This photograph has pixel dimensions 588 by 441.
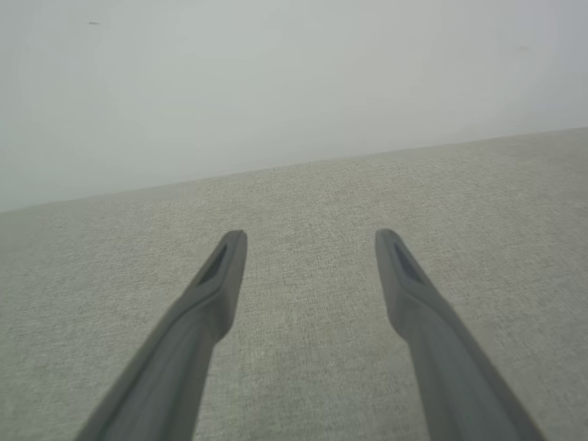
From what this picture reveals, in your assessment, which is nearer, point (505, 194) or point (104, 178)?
point (505, 194)

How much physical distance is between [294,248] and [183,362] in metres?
0.171

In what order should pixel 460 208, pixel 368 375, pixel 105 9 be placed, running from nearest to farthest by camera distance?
pixel 368 375
pixel 460 208
pixel 105 9

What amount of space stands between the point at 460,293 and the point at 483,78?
0.506m

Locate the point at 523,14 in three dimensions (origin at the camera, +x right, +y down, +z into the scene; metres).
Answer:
(0.372, -0.336, 0.478)

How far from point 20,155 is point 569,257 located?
2.283ft

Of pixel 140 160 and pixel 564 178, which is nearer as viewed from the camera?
pixel 564 178

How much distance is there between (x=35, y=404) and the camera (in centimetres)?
16.6

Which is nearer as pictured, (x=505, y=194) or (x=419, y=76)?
(x=505, y=194)

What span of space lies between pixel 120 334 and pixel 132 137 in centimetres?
41.0

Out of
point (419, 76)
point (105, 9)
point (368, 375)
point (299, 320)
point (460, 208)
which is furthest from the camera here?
point (419, 76)

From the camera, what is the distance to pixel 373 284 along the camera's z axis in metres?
0.198

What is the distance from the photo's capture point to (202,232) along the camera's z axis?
27.2cm

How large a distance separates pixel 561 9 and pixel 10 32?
0.823 metres

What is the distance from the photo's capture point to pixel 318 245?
237mm

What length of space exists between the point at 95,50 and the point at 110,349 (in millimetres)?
439

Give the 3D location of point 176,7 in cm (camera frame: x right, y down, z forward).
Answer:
(-15.7, -28.5, 43.6)

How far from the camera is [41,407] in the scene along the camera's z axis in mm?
164

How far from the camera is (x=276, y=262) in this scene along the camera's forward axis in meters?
0.228

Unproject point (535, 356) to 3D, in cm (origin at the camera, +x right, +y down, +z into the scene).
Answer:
(11.8, 6.7, 14.7)

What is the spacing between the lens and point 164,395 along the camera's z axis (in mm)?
62

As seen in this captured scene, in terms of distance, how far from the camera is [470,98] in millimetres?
546

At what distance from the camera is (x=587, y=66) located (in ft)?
1.744
